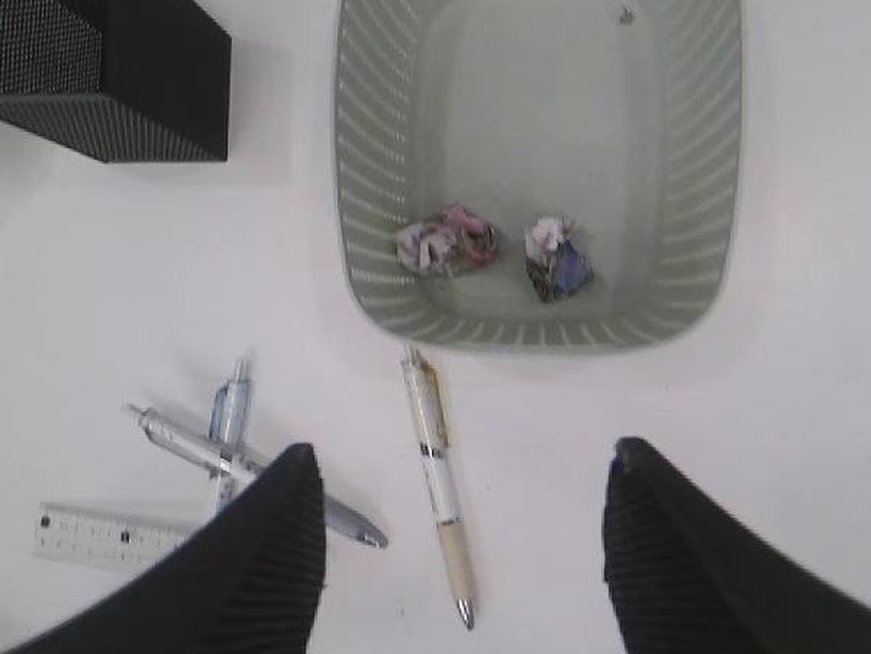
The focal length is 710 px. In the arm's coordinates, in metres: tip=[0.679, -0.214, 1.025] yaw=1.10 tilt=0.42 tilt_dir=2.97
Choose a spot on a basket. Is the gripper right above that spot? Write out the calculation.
Basket: pixel (516, 106)
Going straight down, the gripper lands at: (506, 360)
Error right in the image ≈ 0.001 m
Error up in the image ≈ 0.123 m
Image right, in the arm's axes = (cos(yaw), sin(yaw)) = (cos(1.10), sin(1.10)) = (0.454, 0.891)
Image up, in the arm's axes = (-sin(yaw), cos(yaw)) = (-0.891, 0.454)
Move = error right · image right + error up · image up = 0.001 · (0.454, 0.891) + 0.123 · (-0.891, 0.454) = (-0.109, 0.057) m
Goal = tip + move = (0.679, -0.214) + (-0.109, 0.057) = (0.570, -0.157) m
Distance to move = √((-0.109)² + 0.057²) = 0.123 m
Lined up (within 0.02 m)? 0.123 ≥ 0.02, so no
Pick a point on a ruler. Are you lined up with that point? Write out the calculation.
Ruler: pixel (73, 534)
Going straight down, the gripper lands at: (506, 360)
Error right in the image ≈ -0.235 m
Error up in the image ≈ -0.102 m
Image right, in the arm's axes = (cos(yaw), sin(yaw)) = (cos(1.10), sin(1.10)) = (0.454, 0.891)
Image up, in the arm's axes = (-sin(yaw), cos(yaw)) = (-0.891, 0.454)
Move = error right · image right + error up · image up = -0.235 · (0.454, 0.891) + (-0.102) · (-0.891, 0.454) = (-0.016, -0.256) m
Goal = tip + move = (0.679, -0.214) + (-0.016, -0.256) = (0.663, -0.470) m
Distance to move = √((-0.016)² + (-0.256)²) = 0.256 m
Lined up (within 0.02 m)? 0.256 ≥ 0.02, so no
